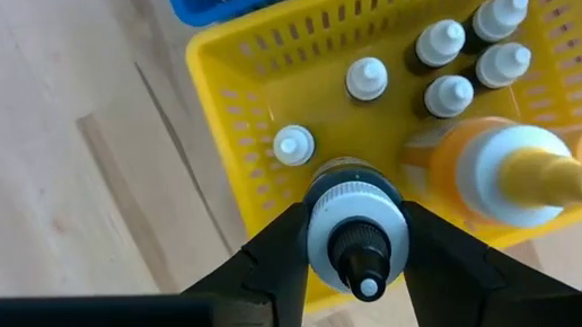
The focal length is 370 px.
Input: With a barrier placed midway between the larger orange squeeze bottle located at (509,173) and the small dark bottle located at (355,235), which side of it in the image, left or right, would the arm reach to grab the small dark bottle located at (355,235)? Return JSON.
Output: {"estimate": "left"}
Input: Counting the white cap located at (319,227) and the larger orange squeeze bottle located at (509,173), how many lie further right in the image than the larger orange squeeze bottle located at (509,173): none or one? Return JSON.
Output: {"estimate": "none"}
